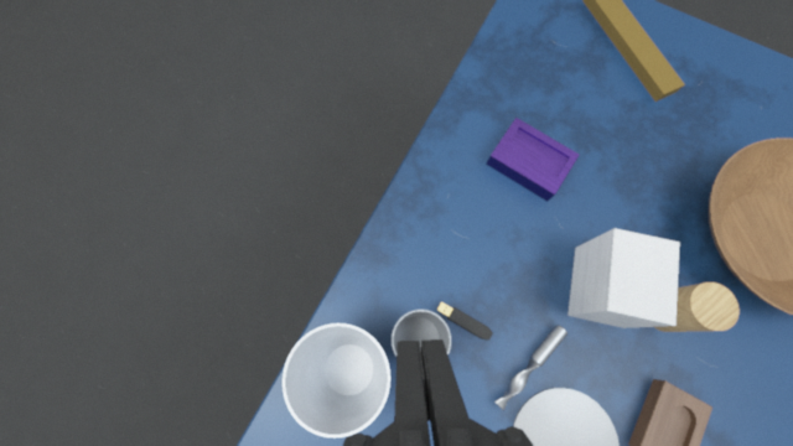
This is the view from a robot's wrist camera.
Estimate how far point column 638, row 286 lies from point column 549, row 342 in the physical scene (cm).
9 centimeters

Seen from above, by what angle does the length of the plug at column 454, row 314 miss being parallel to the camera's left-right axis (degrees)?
31 degrees

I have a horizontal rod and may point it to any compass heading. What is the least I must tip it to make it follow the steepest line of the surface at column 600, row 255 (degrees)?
90 degrees

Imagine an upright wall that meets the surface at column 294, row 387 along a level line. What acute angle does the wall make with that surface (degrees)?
5 degrees

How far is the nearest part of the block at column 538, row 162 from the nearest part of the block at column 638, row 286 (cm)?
5 centimeters

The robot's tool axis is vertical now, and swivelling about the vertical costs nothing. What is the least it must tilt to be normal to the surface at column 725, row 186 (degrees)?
45 degrees

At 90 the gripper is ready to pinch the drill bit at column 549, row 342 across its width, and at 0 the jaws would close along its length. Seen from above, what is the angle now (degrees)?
44 degrees

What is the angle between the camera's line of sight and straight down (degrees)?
15 degrees

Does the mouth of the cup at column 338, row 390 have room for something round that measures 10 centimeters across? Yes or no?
no

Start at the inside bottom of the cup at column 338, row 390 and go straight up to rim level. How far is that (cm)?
9 centimeters

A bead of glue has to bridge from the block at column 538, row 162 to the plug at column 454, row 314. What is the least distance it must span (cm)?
14 centimeters

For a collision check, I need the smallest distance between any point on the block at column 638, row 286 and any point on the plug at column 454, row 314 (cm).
7 centimeters

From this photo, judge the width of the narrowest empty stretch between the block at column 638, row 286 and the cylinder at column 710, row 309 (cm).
2 centimeters

